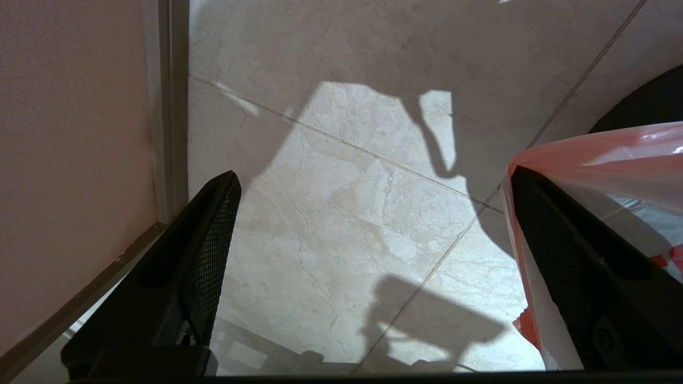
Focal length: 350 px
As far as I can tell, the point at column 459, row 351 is 18 inches from the camera.
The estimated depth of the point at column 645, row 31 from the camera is 9 inches.
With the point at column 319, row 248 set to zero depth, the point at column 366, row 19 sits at -6 inches.
